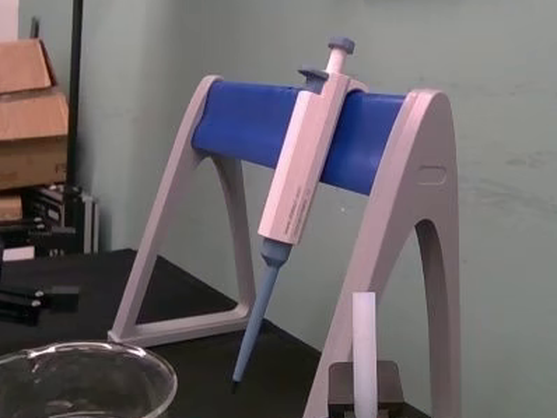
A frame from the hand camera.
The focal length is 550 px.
### Please report how much more distance separates the camera from point <111, 30> than from point <479, 343>.
Options: 23.2 centimetres | 46.5 centimetres | 11.6 centimetres | 92.9 centimetres
92.9 centimetres

### Looking at this photo, is point <143, 60> or point <377, 27> farther from where the picture was taken?
Options: point <143, 60> | point <377, 27>
point <143, 60>

### Please determine how far apart point <377, 27> and point <143, 60> are.
Options: 84.9 centimetres | 47.9 centimetres | 150.5 centimetres | 27.0 centimetres
84.9 centimetres

### What's the front-to-back distance from point <290, 231> to point <112, 326>, relative to the camera?
Options: 24.3 centimetres | 82.9 centimetres | 44.9 centimetres
24.3 centimetres

### At what distance from the camera does point <207, 35> appear?
Options: 125.4 centimetres | 64.8 centimetres
125.4 centimetres

### Not the pixel distance, the real one: how far is point <479, 343> from point <290, 231>?
Options: 25.6 centimetres | 181.4 centimetres | 49.2 centimetres | 94.5 centimetres
49.2 centimetres

### From point <207, 35>, how far is point <111, 30>?
Options: 33.2 centimetres | 19.7 centimetres | 55.9 centimetres
55.9 centimetres

